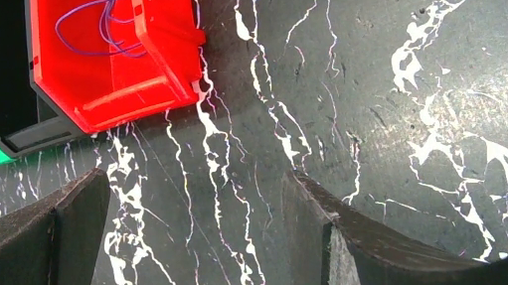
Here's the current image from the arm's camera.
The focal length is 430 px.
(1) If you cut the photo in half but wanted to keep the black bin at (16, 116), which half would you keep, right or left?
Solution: Left.
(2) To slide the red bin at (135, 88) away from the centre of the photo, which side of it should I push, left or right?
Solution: Right.
